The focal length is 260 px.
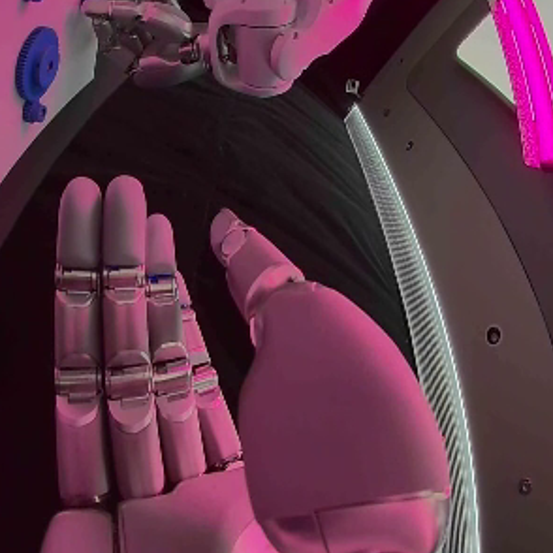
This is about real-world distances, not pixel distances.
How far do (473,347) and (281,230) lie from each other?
117.1cm

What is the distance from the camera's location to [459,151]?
152.2 cm

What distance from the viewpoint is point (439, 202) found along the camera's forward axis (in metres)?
1.610

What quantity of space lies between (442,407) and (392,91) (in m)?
2.407

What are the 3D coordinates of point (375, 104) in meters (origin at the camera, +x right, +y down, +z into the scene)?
(1.102, -1.533, 2.536)

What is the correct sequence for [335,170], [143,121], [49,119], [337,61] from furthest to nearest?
[337,61]
[335,170]
[143,121]
[49,119]

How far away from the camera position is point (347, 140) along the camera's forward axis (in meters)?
2.475

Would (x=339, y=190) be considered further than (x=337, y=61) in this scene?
No

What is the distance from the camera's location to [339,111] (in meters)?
2.935

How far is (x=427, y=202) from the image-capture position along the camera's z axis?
5.566ft

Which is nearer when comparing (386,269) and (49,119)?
(49,119)

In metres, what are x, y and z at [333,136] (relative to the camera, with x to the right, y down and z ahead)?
(0.537, -1.036, 2.232)

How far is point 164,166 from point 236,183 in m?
0.312

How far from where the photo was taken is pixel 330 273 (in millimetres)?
1219

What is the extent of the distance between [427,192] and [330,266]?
109.5 centimetres

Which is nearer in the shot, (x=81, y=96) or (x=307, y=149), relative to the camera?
(x=81, y=96)

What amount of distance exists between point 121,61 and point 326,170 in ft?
4.974

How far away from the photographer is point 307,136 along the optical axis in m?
1.811

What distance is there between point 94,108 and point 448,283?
69.61 inches

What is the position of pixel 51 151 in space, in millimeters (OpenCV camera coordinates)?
(-317, -161, 266)

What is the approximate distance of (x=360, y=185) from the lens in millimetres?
2077

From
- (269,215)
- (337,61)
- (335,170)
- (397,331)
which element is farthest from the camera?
(337,61)

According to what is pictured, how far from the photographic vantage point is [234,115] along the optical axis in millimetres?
1301
